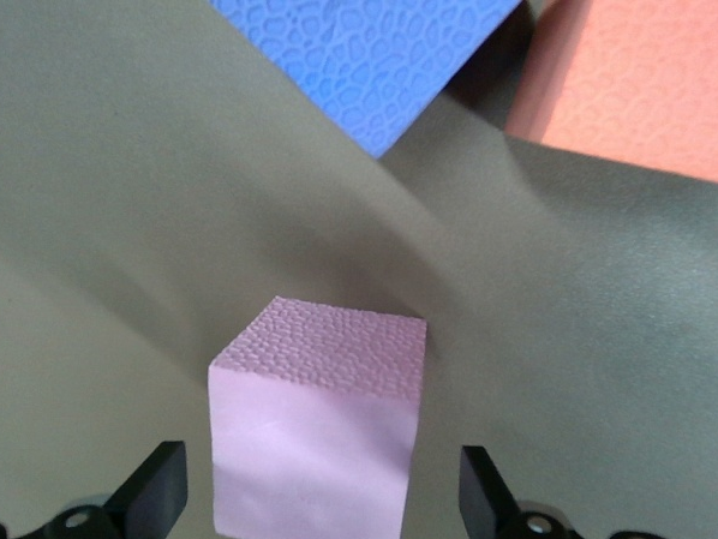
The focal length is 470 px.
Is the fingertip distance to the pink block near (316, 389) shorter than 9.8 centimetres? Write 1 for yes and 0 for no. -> 1
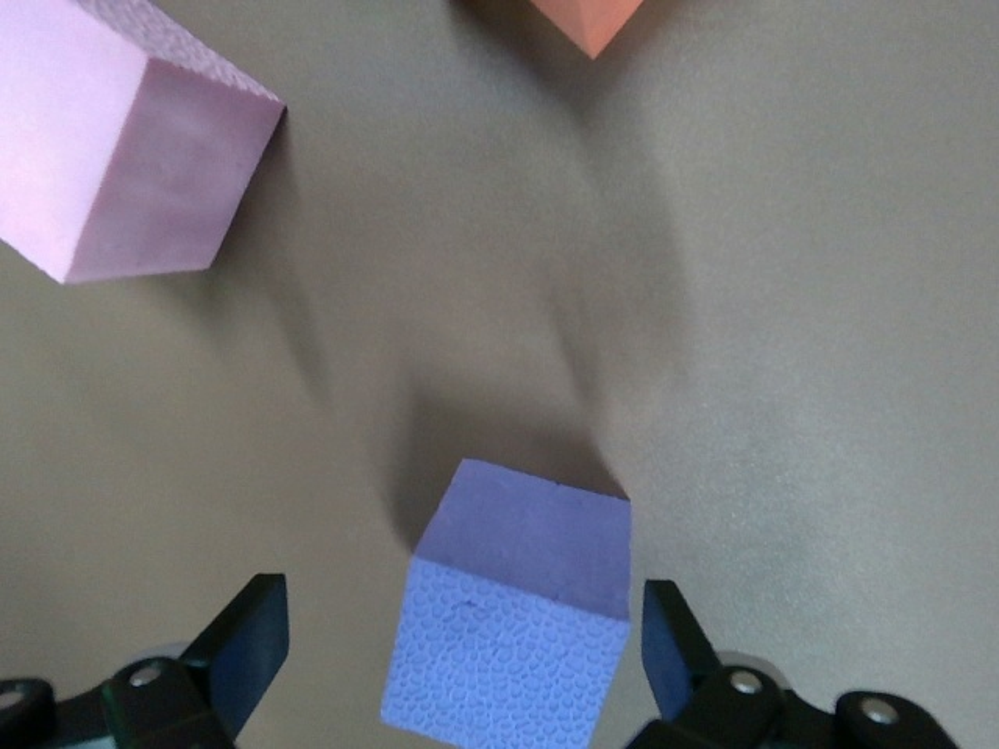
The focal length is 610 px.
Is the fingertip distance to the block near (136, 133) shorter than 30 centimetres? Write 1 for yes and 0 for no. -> 1
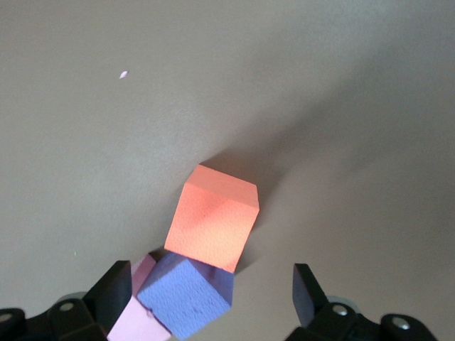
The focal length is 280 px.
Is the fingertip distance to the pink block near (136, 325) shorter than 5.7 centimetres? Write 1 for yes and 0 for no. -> 0
